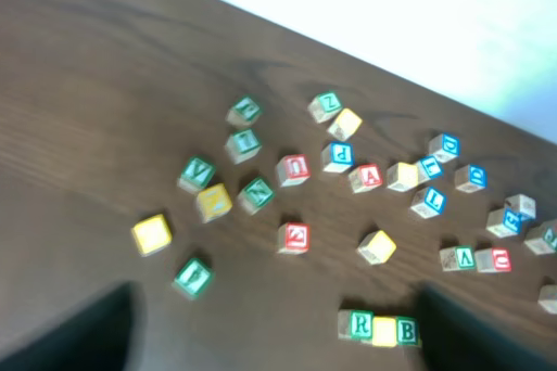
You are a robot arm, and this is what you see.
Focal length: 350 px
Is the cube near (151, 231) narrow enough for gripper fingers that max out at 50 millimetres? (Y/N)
Y
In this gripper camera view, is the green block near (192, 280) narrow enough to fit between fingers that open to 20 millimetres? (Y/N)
N
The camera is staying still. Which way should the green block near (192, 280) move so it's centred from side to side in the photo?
right
